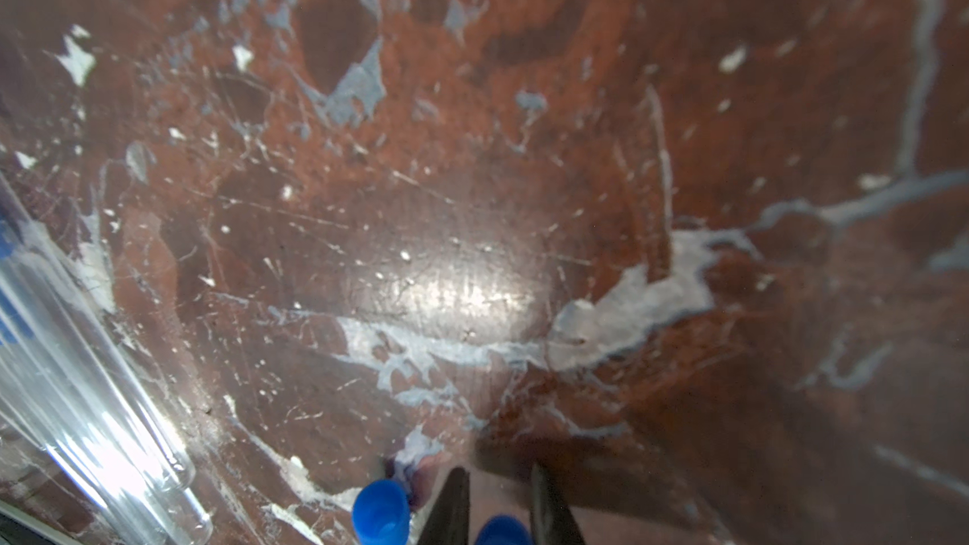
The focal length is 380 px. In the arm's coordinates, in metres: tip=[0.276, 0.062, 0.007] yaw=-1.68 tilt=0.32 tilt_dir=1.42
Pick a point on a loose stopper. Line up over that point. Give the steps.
Loose stopper: at (379, 517)
Spot straight below the gripper: (504, 469)
Error right in the image: about -0.034 m
Error up in the image: about -0.020 m
Image right, in the arm's axes = (cos(yaw), sin(yaw)) = (cos(-1.68), sin(-1.68)) = (-0.109, -0.994)
Image up, in the arm's axes = (-sin(yaw), cos(yaw)) = (0.994, -0.109)
Move = error right * image right + error up * image up = -0.034 * (-0.109, -0.994) + (-0.020) * (0.994, -0.109) = (-0.016, 0.036) m
New position = tip + move = (0.276, 0.062) + (-0.016, 0.036) = (0.260, 0.098) m
Length of the move = sqrt((-0.016)^2 + 0.036^2) = 0.039 m
Lined up before the move (within 0.02 m)? 0.039 >= 0.02, so no
